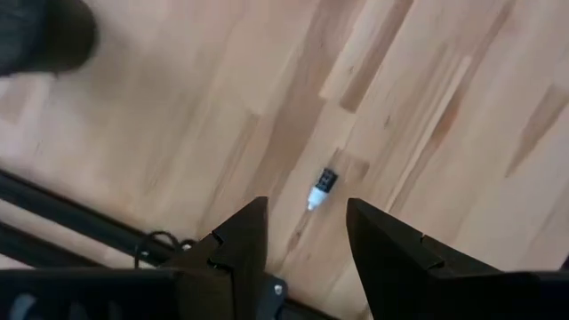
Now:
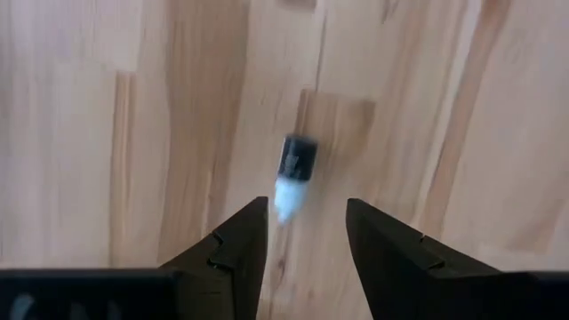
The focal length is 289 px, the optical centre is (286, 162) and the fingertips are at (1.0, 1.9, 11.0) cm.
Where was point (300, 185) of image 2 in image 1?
[323, 193]
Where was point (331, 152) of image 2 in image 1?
[342, 182]
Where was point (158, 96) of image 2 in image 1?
[267, 131]
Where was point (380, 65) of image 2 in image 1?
[377, 148]
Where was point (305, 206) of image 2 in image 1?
[322, 205]
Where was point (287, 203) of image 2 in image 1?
[314, 200]
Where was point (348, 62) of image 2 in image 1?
[362, 142]
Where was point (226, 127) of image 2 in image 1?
[295, 155]
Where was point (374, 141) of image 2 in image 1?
[365, 183]
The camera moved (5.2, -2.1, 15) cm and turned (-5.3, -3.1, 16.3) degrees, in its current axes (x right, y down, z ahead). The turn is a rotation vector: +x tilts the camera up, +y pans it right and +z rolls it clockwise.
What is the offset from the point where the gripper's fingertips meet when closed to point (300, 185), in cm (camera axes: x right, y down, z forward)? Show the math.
Match in image 1: (323, 193)
Lens distortion: small
Corrected for the turn = (323, 193) rotated by (5.3, 3.1, -16.3) degrees = (342, 153)
Disparity in x = 342 - 300 = 42 px
Pixels from centre = 342 - 286 = 56 px
Depth = (focal length · move right - pixels from centre · move ahead) / disparity = (289 · 5.2 - 56 · 15) / 42 = (1502.8 - 840) / 42 = 662.8 / 42 = 15.8 cm
Right of the camera = (x - centre x) · depth / focal length = (300 - 286) · 15.8 / 289 = 0.8 cm
Down from the camera = (y - centre y) · depth / focal length = (185 - 162) · 15.8 / 289 = 1.3 cm
From the fingertips = (right, down, depth) - fingertips = (0.8, 1.3, 15.8) - (1.0, 1.9, 11.0) = (-0.2, -0.6, 4.8) cm
Would closing now pinch that exact spot? no
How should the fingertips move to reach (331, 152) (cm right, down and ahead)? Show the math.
Match in image 1: (342, 182)
Lens distortion: small
Corrected for the turn = (342, 182) rotated by (5.3, 3.1, -16.3) degrees = (358, 137)
Disparity in x = 358 - 331 = 27 px
Pixels from centre = 358 - 286 = 72 px
Depth = (focal length · move right - pixels from centre · move ahead) / disparity = (289 · 5.2 - 72 · 15) / 27 = (1502.8 - 1080) / 27 = 422.8 / 27 = 15.7 cm
Right of the camera = (x - centre x) · depth / focal length = (331 - 286) · 15.7 / 289 = 2.4 cm
Down from the camera = (y - centre y) · depth / focal length = (152 - 162) · 15.7 / 289 = -0.5 cm
From the fingertips = (right, down, depth) - fingertips = (2.4, -0.5, 15.7) - (1.0, 1.9, 11.0) = (1.4, -2.4, 4.7) cm
Would closing now pinch that exact spot? no
